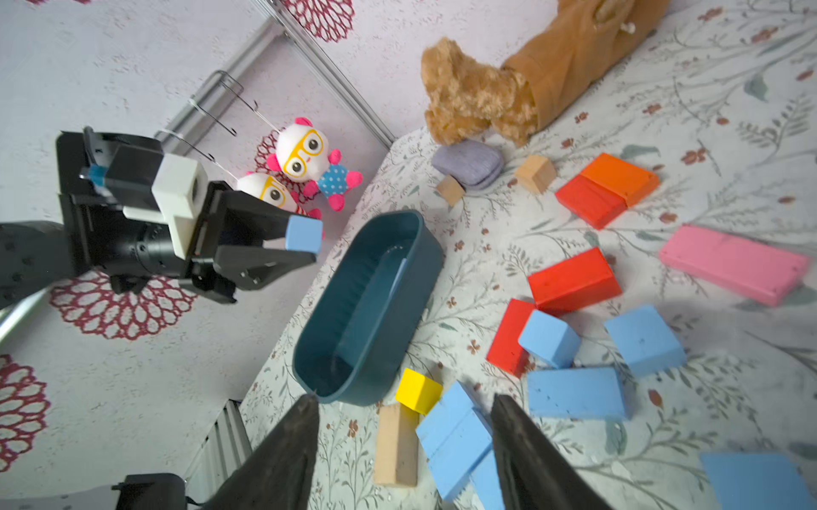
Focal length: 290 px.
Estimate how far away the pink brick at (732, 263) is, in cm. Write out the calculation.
Real size ≈ 3.2 cm
Endpoints: (726, 288), (740, 237)
Size in the image = √((740 − 726)² + (288 − 237)²) = 53 px
Distance from the camera = focal length × real size / size in the image = 290 × 3.2 / 53 = 17.5 cm
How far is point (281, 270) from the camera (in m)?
0.26
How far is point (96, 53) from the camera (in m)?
0.49
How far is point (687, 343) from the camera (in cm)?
18.7
